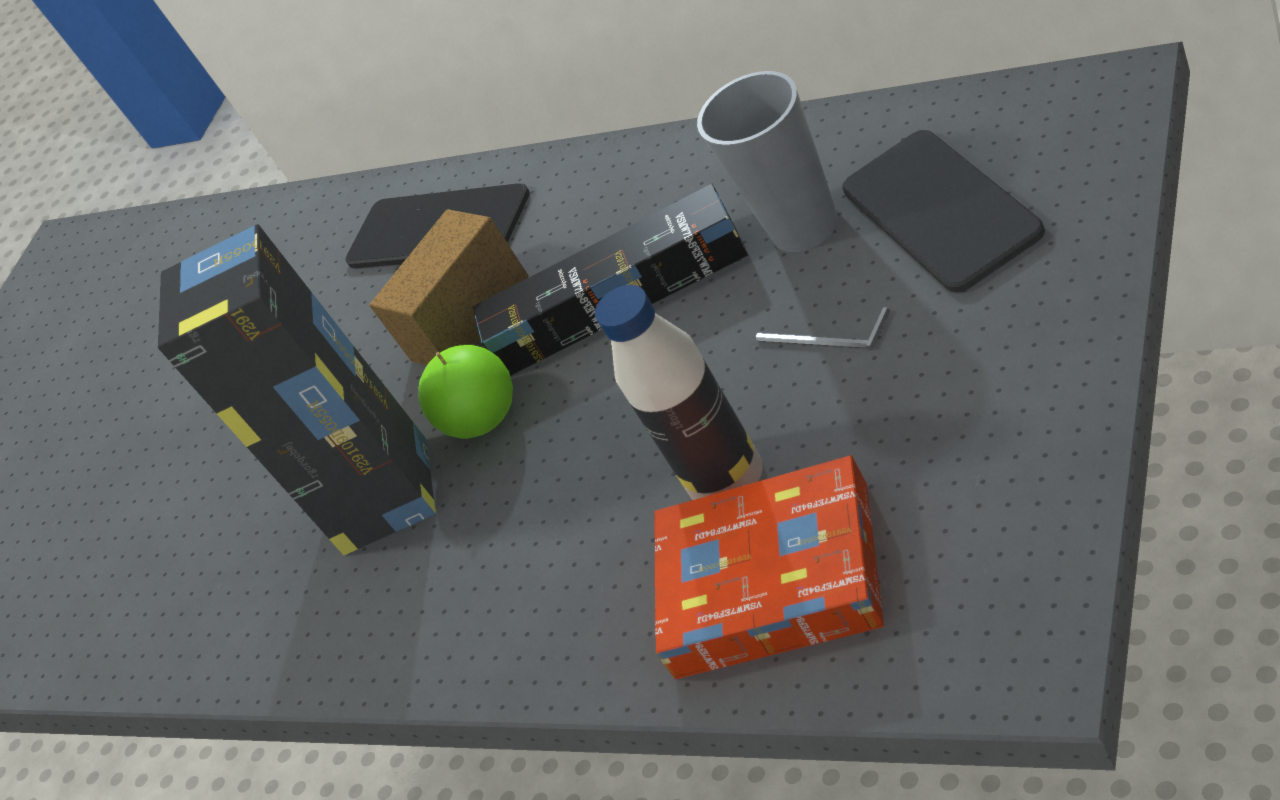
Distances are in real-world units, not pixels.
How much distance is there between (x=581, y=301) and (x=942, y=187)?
0.25m

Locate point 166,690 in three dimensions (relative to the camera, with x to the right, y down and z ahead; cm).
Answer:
(-30.4, 18.7, 112.3)

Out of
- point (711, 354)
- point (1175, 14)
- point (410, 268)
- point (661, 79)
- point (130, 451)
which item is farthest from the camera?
point (661, 79)

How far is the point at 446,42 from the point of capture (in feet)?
5.61

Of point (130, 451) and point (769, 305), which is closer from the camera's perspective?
point (769, 305)

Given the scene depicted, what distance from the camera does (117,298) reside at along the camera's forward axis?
1462 mm

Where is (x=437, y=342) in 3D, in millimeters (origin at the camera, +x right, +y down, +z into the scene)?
(-138, -39, 1194)

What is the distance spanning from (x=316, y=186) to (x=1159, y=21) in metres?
0.72

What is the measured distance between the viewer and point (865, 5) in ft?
5.06

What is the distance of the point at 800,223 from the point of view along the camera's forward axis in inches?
44.29

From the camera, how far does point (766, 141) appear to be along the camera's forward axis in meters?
1.07

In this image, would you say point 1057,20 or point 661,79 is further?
point 661,79

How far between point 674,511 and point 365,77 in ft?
3.02

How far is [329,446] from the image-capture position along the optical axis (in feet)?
3.51

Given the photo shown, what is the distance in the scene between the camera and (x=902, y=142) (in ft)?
3.81

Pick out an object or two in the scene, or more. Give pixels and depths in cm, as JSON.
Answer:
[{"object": "bottle", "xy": [676, 396], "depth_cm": 96.1}]

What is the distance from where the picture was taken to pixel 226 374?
40.14 inches

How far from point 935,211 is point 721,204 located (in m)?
0.14
